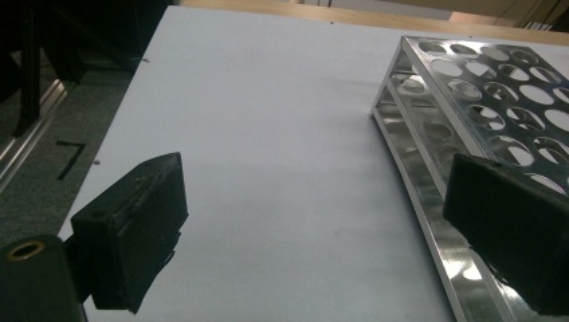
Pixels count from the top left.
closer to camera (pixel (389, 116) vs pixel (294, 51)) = pixel (389, 116)
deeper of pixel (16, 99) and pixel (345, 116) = pixel (16, 99)
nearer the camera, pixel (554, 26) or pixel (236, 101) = pixel (236, 101)
